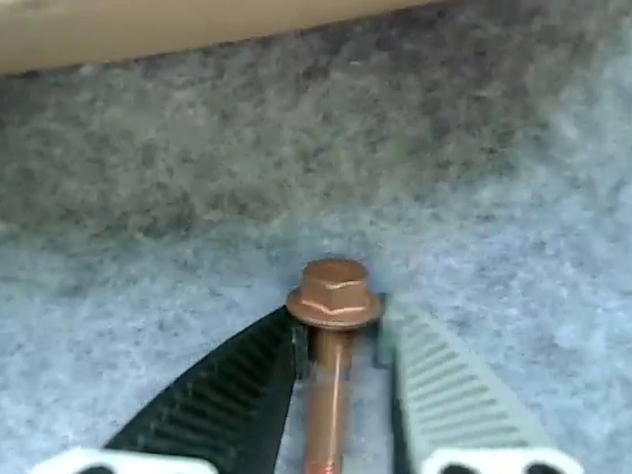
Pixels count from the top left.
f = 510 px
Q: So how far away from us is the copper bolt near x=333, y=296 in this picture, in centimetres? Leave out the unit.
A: 10.6
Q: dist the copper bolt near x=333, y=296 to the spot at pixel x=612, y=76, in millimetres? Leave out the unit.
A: 70
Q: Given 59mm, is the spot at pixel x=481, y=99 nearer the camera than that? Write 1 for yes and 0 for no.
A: 0
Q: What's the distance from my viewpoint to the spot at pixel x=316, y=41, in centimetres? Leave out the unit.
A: 9.6
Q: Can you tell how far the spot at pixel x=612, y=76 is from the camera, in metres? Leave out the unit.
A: 0.100
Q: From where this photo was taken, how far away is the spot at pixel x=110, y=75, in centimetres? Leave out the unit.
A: 9.8
